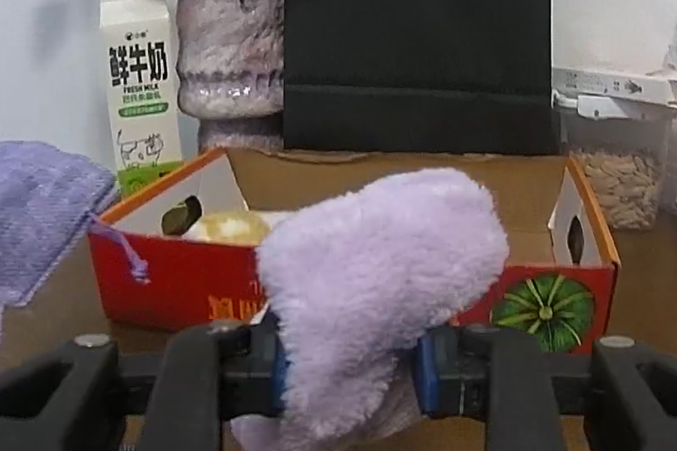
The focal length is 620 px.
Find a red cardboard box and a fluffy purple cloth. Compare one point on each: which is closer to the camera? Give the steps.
Red cardboard box: at (552, 291), depth ≈ 31.7 cm
Fluffy purple cloth: at (377, 265), depth ≈ 10.7 cm
Comparison: 10.7 < 31.7
Answer: fluffy purple cloth
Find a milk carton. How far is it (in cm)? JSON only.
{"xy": [133, 13], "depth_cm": 58.4}
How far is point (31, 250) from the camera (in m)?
0.218
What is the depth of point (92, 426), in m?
0.070
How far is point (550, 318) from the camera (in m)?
0.322
